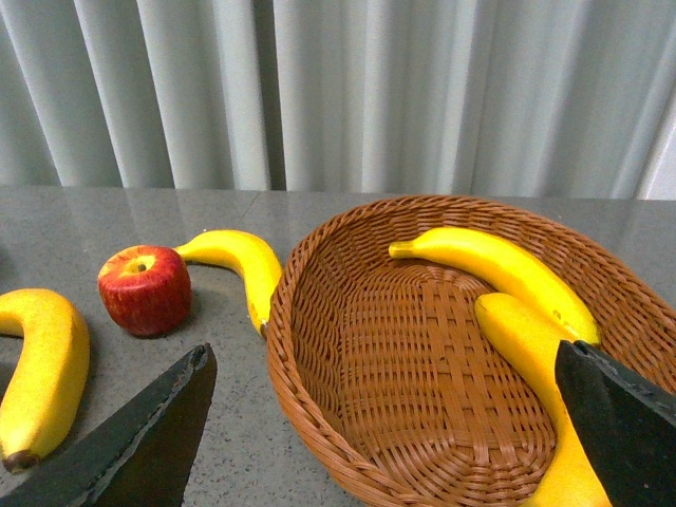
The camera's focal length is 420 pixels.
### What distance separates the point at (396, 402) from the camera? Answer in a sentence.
Along the camera's viewing axis, the point at (396, 402) is 10.7 in out.

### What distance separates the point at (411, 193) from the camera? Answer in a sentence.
Along the camera's viewing axis, the point at (411, 193) is 26.3 in out.

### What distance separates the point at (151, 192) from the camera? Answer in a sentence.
Along the camera's viewing axis, the point at (151, 192) is 25.1 in out.

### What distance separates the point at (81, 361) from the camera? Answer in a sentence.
Along the camera's viewing axis, the point at (81, 361) is 11.6 in out.

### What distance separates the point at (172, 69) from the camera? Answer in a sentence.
Along the camera's viewing axis, the point at (172, 69) is 22.6 in out.

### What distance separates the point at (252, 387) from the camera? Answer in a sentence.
Along the camera's viewing axis, the point at (252, 387) is 11.8 in out.

